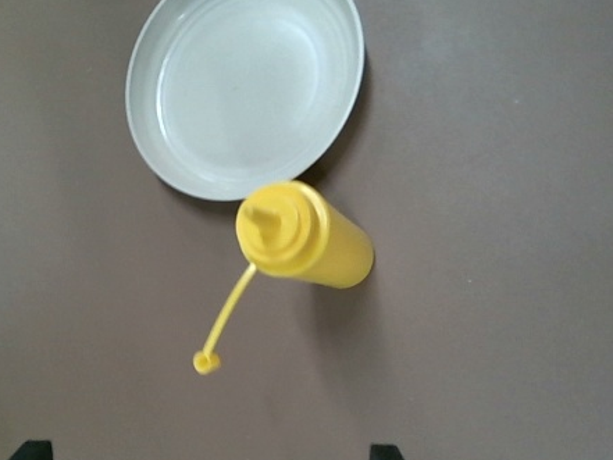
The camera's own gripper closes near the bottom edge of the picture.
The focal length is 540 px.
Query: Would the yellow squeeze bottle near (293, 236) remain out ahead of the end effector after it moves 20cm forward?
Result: no
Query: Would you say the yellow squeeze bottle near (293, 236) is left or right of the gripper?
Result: right
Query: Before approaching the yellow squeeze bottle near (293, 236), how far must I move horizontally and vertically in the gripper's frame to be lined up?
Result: 3.1cm to the right; 6.0cm up
